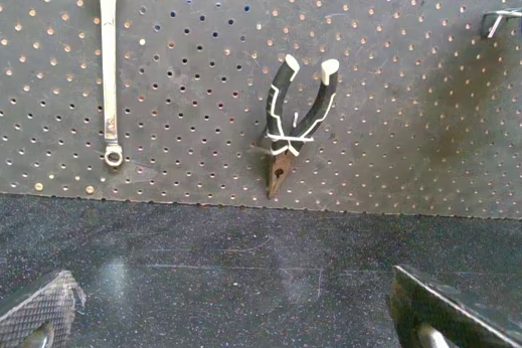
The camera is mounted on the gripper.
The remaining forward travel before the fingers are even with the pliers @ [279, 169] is 25.1 cm.
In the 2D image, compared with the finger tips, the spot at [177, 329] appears lower.
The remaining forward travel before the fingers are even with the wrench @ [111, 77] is 22.5 cm.
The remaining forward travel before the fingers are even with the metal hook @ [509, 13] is 27.8 cm.
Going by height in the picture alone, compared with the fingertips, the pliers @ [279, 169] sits higher.
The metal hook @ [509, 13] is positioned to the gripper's right.
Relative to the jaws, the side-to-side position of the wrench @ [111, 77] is 11.8 cm left.
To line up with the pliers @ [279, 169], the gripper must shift right.
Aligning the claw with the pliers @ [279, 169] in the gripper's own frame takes 4.4 cm right and 8.7 cm down.
